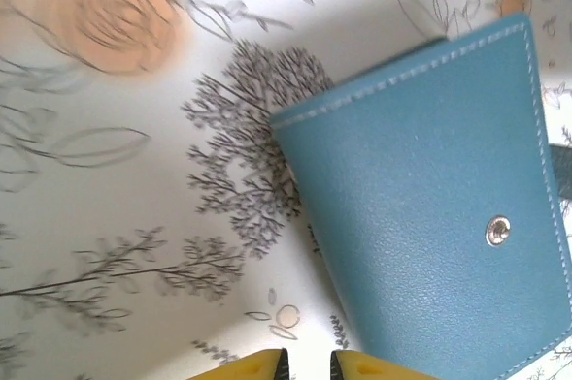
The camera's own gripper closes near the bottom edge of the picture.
[INFO] end effector tip to the teal rectangular folding card holder near <423, 162> distance: 5.8 cm
